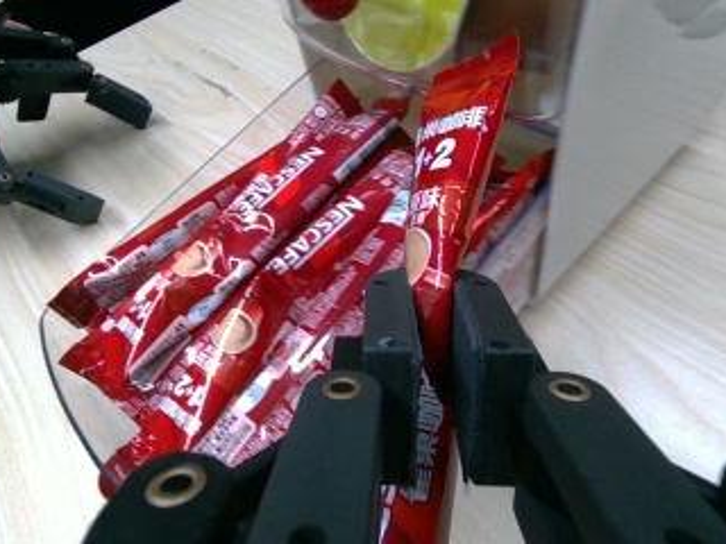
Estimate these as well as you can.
### Tell me if the box at 636,103 is nearer to the camera than 40 centimeters. Write 1 for yes and 0 for no.
1

### What's the camera's distance to the stick at 459,171?
~9.7 centimeters

### Guess how far the spot at pixel 459,415 is from the lens.
~8.3 centimeters

